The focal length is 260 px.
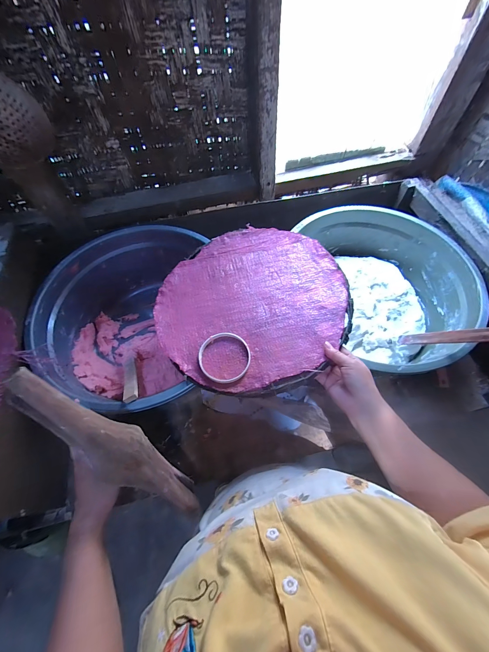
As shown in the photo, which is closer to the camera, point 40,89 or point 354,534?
point 354,534

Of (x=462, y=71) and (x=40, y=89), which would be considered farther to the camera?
(x=462, y=71)

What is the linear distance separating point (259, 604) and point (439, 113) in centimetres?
99.6

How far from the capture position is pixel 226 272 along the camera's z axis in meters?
0.539

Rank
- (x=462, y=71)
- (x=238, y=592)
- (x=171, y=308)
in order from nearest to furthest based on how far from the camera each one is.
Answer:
(x=238, y=592), (x=171, y=308), (x=462, y=71)

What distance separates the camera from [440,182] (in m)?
0.767

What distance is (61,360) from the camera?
52.0 cm

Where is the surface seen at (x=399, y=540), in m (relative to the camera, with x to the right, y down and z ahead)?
(0.124, 0.173, 0.211)

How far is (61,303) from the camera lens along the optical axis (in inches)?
22.45

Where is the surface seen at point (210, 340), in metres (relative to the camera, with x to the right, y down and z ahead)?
(-0.061, 0.026, 0.468)

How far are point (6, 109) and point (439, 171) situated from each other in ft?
3.400

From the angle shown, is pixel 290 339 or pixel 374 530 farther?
pixel 290 339

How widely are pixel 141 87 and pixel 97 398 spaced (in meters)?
0.648

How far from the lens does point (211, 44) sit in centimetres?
52.1

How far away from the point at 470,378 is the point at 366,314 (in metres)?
0.270

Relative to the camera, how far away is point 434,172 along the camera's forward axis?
0.807 meters

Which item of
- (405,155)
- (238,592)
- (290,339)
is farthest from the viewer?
(405,155)

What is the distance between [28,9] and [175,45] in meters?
0.239

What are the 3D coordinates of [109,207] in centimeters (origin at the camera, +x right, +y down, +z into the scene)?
(-35.3, -30.9, 68.6)

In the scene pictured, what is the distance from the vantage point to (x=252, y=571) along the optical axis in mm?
228

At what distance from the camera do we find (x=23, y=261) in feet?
1.779

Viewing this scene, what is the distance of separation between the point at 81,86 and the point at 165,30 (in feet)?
0.662

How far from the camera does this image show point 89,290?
25.32 inches
